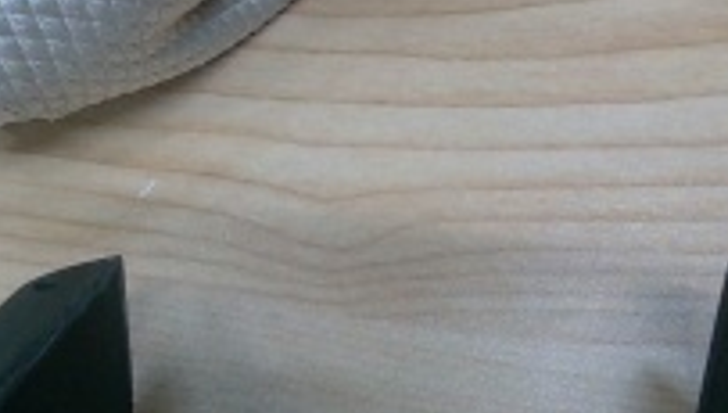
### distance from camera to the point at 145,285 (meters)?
0.111 meters

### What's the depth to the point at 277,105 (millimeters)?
129 millimeters

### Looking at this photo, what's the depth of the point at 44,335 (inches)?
2.7 inches

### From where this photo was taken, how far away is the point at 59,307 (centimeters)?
7.4 centimeters

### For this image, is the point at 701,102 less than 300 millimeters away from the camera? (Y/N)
Y

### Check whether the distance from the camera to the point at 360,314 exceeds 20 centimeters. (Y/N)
N

